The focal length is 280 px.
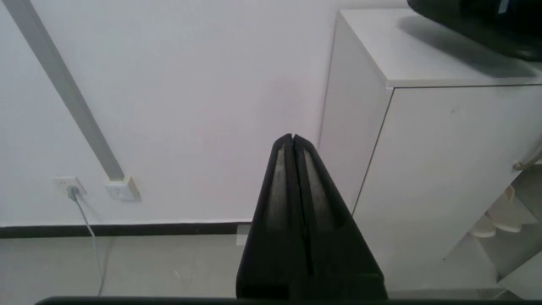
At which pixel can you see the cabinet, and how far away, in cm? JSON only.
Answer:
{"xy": [440, 169], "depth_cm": 40.1}

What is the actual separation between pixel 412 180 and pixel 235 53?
0.40 m

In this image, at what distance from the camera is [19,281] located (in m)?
0.92

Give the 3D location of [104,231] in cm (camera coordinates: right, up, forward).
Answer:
(-58.7, -27.2, 99.2)

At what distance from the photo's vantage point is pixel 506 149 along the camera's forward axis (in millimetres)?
380

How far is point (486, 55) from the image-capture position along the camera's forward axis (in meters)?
0.34

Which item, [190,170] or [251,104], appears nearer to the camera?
[251,104]

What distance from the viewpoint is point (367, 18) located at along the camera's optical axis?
1.479 ft

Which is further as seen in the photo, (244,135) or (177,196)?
(177,196)

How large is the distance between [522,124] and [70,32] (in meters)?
0.75

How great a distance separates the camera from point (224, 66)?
58.2cm

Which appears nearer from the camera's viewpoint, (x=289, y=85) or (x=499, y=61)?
(x=499, y=61)

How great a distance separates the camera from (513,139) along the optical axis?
36.7cm

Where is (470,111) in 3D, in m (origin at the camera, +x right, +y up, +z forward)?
(0.239, 0.052, 0.330)

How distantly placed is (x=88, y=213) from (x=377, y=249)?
2.942 ft

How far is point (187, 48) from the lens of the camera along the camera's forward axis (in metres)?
0.56

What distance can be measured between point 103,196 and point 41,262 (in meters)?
0.37

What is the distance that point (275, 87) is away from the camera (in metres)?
0.62
